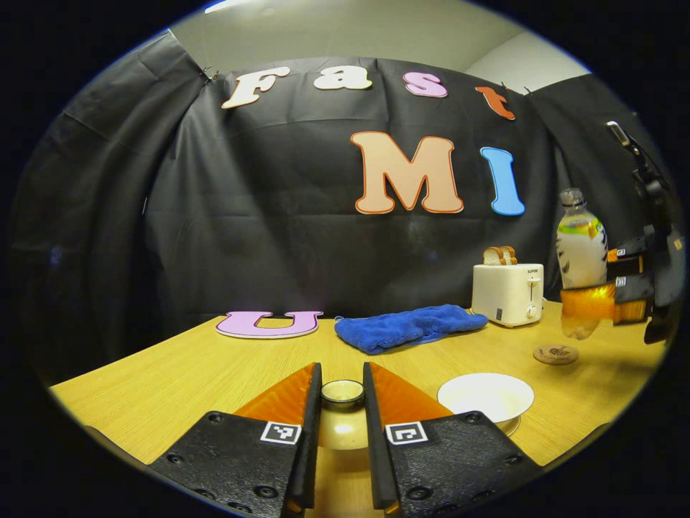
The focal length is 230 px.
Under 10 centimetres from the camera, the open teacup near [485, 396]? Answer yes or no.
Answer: No.
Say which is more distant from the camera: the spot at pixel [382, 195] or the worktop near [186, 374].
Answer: The spot at pixel [382, 195].
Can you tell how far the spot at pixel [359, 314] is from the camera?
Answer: Around 67.9 centimetres.
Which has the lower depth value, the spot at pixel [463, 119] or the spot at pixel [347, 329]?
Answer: The spot at pixel [347, 329].
